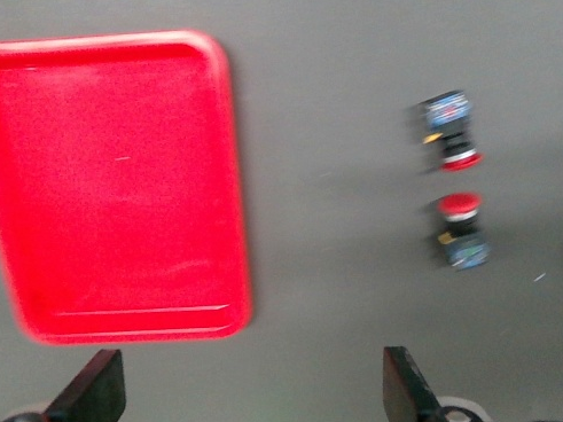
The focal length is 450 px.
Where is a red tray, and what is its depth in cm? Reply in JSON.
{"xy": [100, 135], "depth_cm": 46.7}
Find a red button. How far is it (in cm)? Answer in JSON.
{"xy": [459, 203], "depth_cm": 46.8}
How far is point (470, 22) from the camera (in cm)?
43.0
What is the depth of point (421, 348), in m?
0.545
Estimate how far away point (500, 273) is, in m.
0.512
